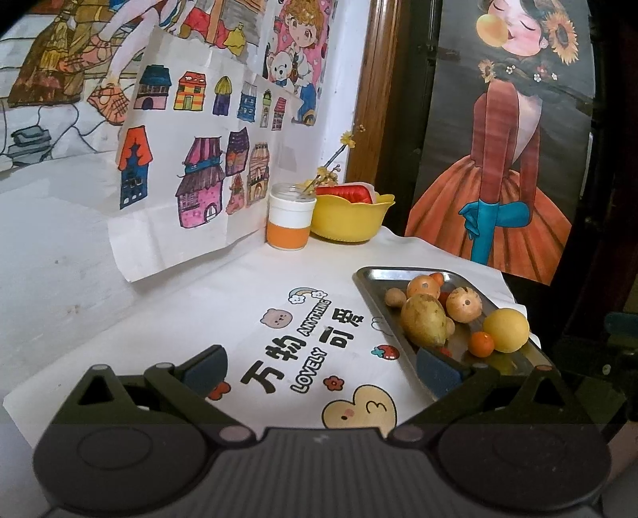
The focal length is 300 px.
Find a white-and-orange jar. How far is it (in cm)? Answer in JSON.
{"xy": [291, 207], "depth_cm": 49.2}
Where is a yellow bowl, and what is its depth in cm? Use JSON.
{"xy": [337, 220], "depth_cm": 56.3}
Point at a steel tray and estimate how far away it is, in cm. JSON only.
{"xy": [390, 277], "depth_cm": 48.3}
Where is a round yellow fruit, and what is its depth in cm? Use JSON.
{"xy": [508, 326], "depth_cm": 30.4}
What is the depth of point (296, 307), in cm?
36.4
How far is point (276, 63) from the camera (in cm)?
39.5
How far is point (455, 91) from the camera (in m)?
0.729
